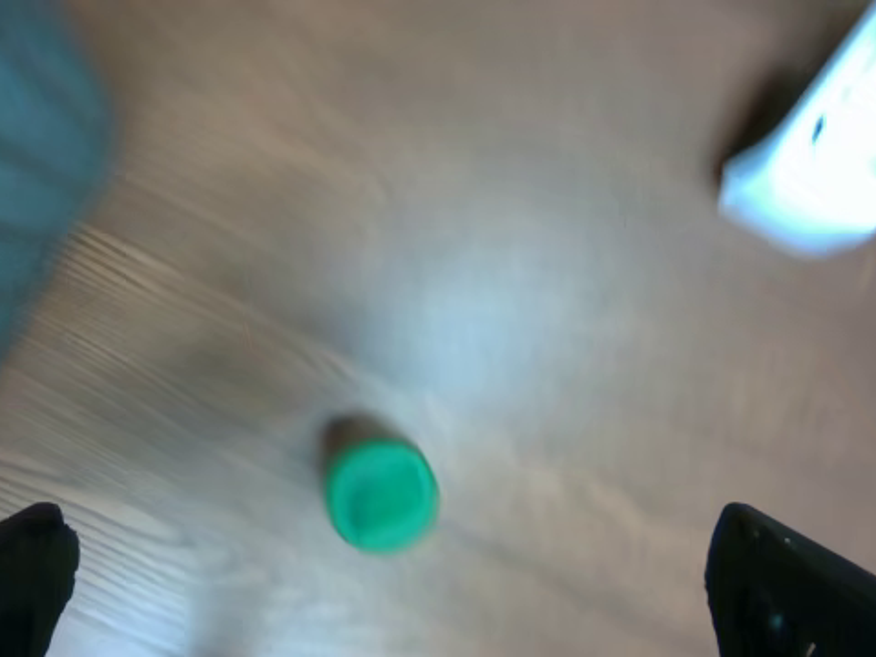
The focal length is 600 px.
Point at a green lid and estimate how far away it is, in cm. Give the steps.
Position in the image: (382, 482)
Edges: (363, 442), (399, 547)
Size in pixels = √((399 − 363)² + (547 − 442)²) = 111 px
Actual size ≈ 6.5 cm
Distance = focal length × actual size / size in pixels = 600 × 6.5 / 111 = 35.1 cm
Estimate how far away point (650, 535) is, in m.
0.445
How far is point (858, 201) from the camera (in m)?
0.387
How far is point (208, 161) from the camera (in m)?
0.419
